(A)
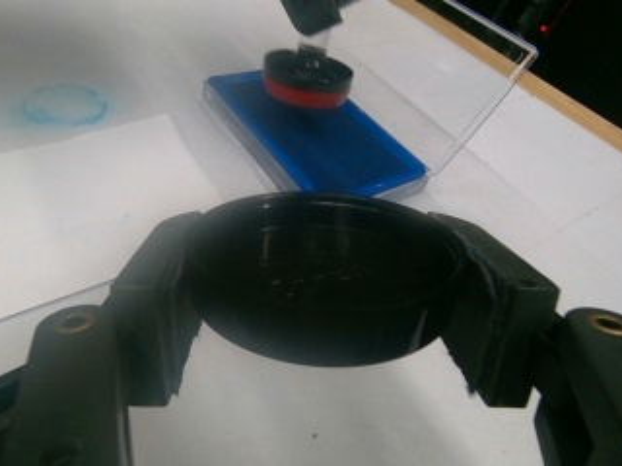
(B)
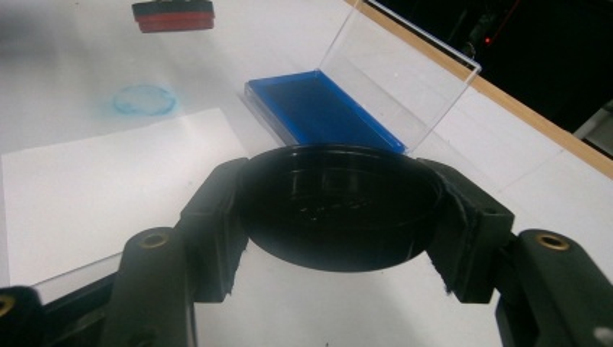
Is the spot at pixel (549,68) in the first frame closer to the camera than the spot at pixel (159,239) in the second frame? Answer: No.
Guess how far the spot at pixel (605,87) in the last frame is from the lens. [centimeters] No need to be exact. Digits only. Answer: 128
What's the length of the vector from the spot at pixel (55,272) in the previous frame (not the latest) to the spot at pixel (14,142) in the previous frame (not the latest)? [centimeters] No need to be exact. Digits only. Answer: 10
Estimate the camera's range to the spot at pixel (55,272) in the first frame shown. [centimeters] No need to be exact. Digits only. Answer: 17
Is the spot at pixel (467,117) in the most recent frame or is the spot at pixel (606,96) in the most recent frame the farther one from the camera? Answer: spot at pixel (606,96) in the most recent frame
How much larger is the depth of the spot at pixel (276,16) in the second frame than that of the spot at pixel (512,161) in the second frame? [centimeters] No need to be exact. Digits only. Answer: 13
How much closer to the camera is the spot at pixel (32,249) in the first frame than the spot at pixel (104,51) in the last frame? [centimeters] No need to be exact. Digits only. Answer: 13
